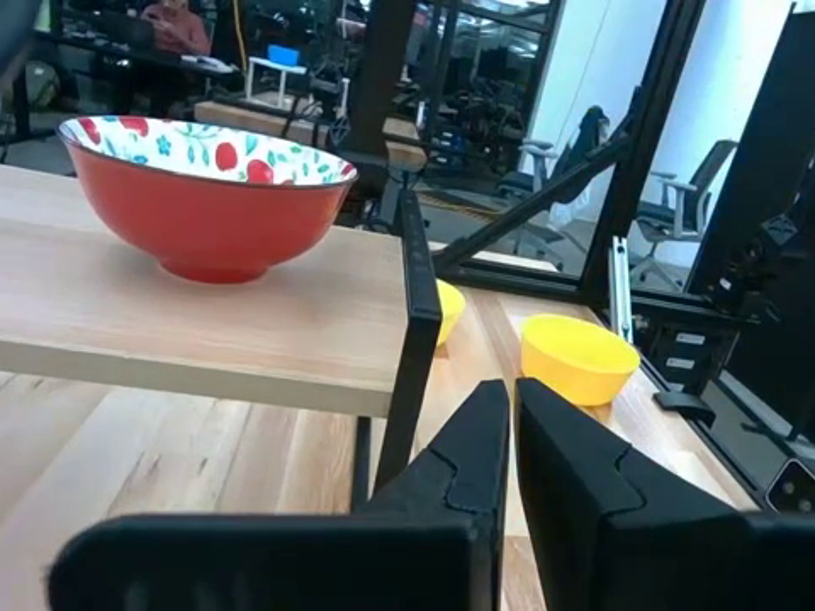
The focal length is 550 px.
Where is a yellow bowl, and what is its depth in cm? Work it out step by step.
Pixel: (593, 372)
Edge pixels: (523, 327), (621, 385)
Apparent span = √((621 − 523)² + (385 − 327)²) = 114 px
Real span ≈ 11.0 cm
Distance = focal length × real span / apparent span = 550 × 11.0 / 114 = 53.1 cm
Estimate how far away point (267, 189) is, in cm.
20.6
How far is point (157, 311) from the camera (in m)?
0.211
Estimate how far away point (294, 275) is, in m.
0.274
